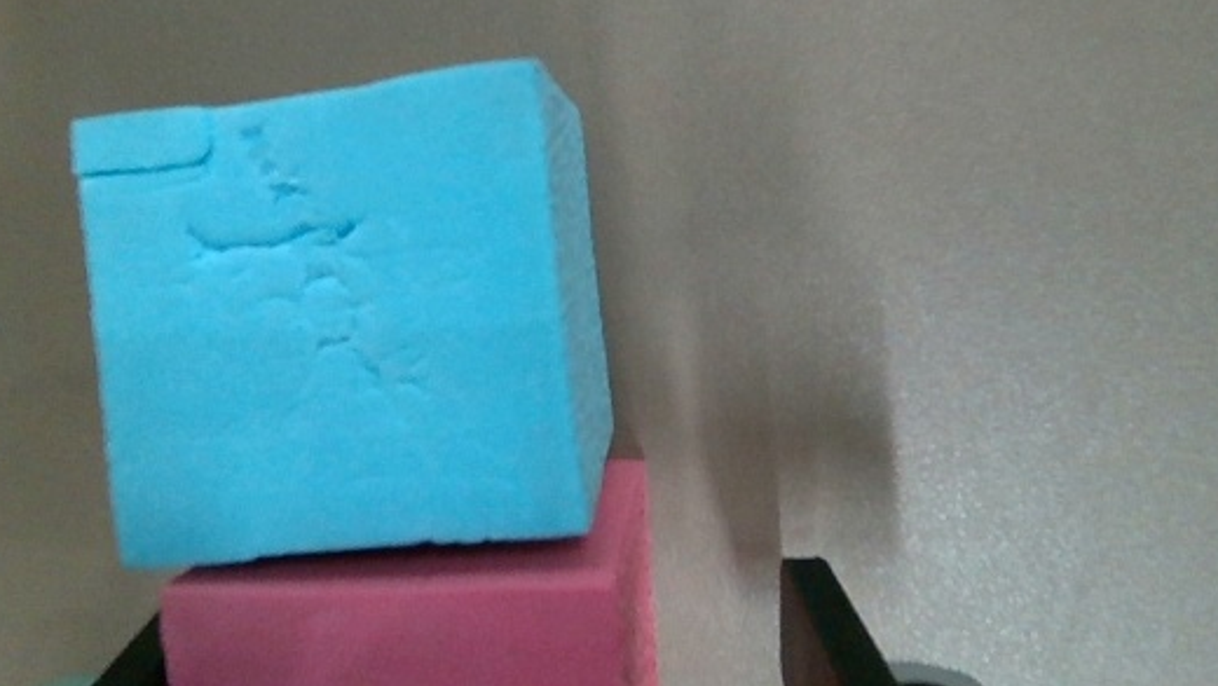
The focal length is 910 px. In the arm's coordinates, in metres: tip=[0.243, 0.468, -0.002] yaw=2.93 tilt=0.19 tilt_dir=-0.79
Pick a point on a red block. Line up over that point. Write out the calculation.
Red block: at (408, 673)
Spot straight below the gripper: (515, 572)
Gap right in the image: about 0.000 m
Gap up in the image: about 0.009 m (measured parallel to the ground, though from here the point appears below the landing spot)
Image right, in the arm's axes = (cos(yaw), sin(yaw)) = (cos(2.93), sin(2.93)) = (-0.978, 0.210)
Image up, in the arm's axes = (-sin(yaw), cos(yaw)) = (-0.210, -0.978)
Move = gap right * image right + gap up * image up = 0.000 * (-0.978, 0.210) + 0.009 * (-0.210, -0.978) = (-0.002, -0.009) m
Goal = tip + move = (0.243, 0.468) + (-0.002, -0.009) = (0.241, 0.459) m
Distance to move = sqrt((-0.002)^2 + (-0.009)^2) = 0.009 m
Lined up before the move (within 0.02 m)? 0.009 < 0.02, so yes
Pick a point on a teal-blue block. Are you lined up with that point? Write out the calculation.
Teal-blue block: at (338, 347)
Spot straight below the gripper: (515, 572)
Gap right in the image: about -0.009 m
Gap up in the image: about 0.048 m
Image right, in the arm's axes = (cos(yaw), sin(yaw)) = (cos(2.93), sin(2.93)) = (-0.978, 0.210)
Image up, in the arm's axes = (-sin(yaw), cos(yaw)) = (-0.210, -0.978)
Move = gap right * image right + gap up * image up = -0.009 * (-0.978, 0.210) + 0.048 * (-0.210, -0.978) = (-0.001, -0.049) m
Goal = tip + move = (0.243, 0.468) + (-0.001, -0.049) = (0.242, 0.419) m
Distance to move = sqrt((-0.001)^2 + (-0.049)^2) = 0.049 m
Lined up (within 0.02 m)? 0.049 >= 0.02, so no
